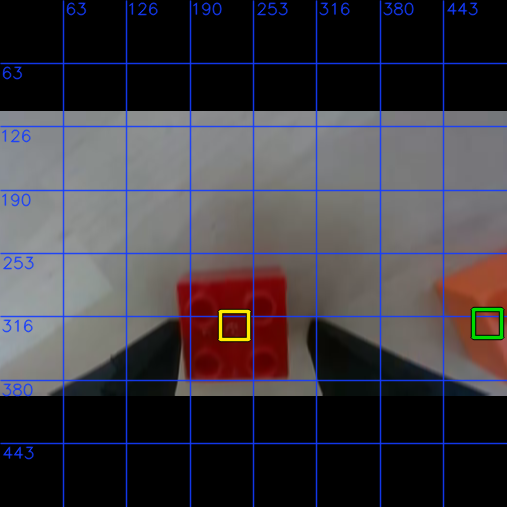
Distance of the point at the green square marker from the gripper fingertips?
Roughly 0.072m.
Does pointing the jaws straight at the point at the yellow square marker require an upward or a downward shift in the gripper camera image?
Move up in the image.
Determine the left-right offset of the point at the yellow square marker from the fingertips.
From here, 0.004m to the left.
